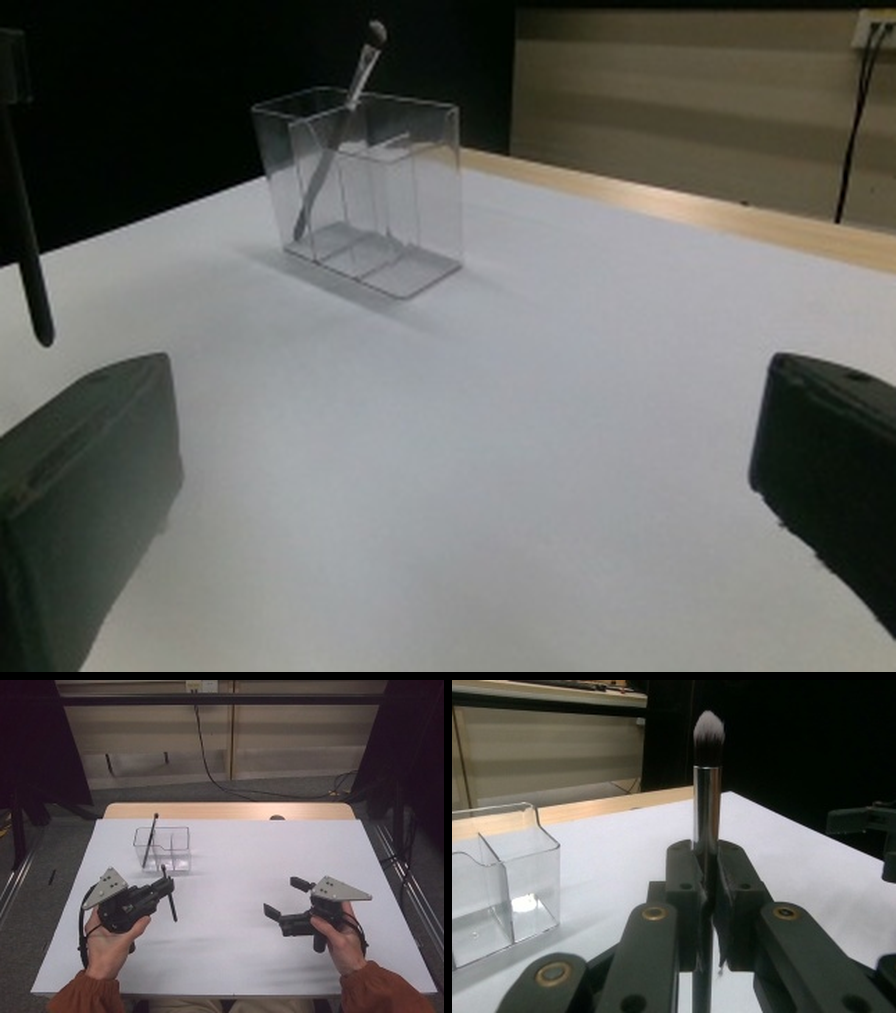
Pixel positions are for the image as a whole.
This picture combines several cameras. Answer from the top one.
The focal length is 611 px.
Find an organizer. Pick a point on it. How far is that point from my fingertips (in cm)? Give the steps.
Where the fingertips would meet: pixel (458, 371), depth ≈ 11.2 cm
Organizer: pixel (379, 180), depth ≈ 32.5 cm
Ahead = object depth - fingertip depth = 32.5 - 11.2 = 21.3 cm
Right of the fingertips ≈ -2.6 cm
Down from the fingertips ≈ -8.9 cm
Straight-line distance = sqrt(ahead^2 + right^2 + down^2) = sqrt(21.3^2 + (-2.6)^2 + (-8.9)^2) = 23.2 cm
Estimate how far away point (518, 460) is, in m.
0.250
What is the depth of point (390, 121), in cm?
38.0
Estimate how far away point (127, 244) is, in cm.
47.6
